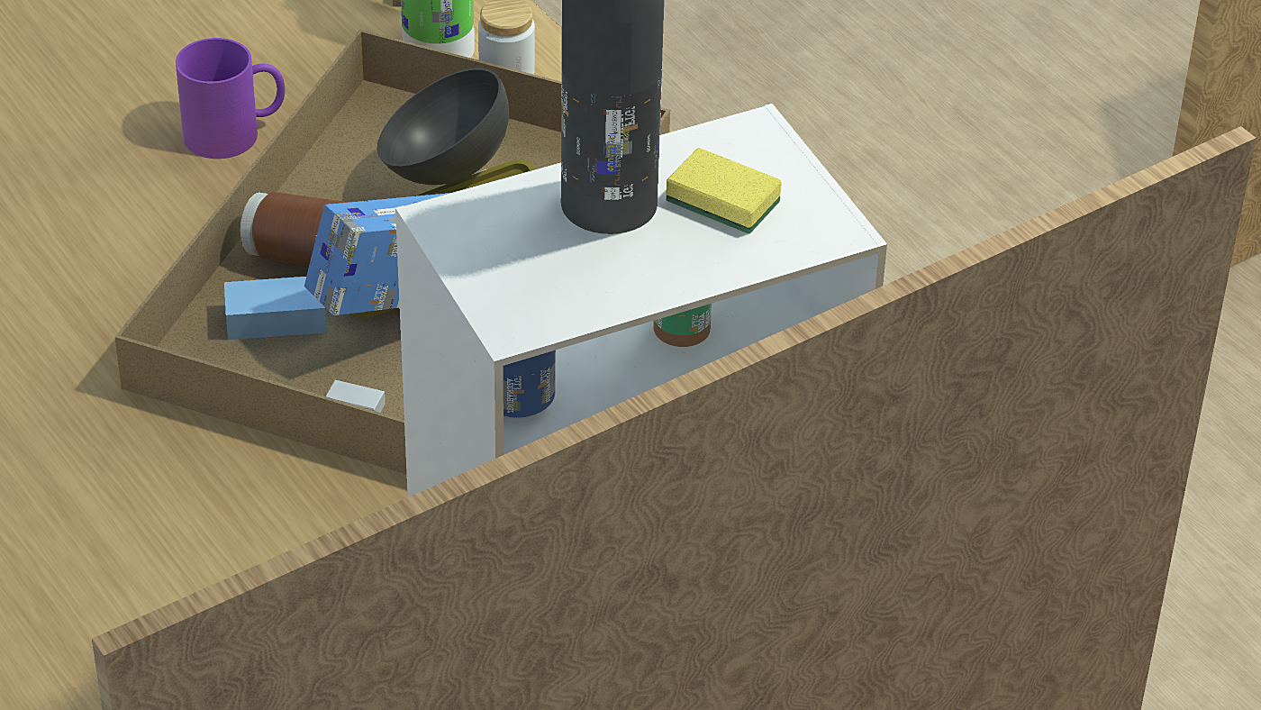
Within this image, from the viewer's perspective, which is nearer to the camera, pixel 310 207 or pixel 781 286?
pixel 781 286

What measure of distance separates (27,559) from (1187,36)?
256.6 cm

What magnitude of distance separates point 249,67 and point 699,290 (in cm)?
101.7

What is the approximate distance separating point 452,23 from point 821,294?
0.944 m

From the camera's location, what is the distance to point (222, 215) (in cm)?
337.2

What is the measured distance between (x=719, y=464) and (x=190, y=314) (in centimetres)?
100.2

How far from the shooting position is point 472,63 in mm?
3579

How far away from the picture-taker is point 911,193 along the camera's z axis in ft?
15.317

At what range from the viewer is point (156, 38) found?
3.722 m

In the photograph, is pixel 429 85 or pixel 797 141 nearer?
pixel 797 141

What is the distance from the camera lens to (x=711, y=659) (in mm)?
2686

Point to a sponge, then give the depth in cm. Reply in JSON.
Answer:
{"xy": [723, 190], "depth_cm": 272.1}

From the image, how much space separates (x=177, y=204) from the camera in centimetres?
348.5

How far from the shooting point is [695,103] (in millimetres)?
4827

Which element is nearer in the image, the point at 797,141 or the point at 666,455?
the point at 666,455

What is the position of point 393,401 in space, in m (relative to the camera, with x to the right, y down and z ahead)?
(-0.255, 0.050, 3.242)

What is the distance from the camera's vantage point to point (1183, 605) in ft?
13.236

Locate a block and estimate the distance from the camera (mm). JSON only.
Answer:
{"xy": [272, 309], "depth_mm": 3294}

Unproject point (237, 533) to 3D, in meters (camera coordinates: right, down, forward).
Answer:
(-0.403, 0.183, 3.096)
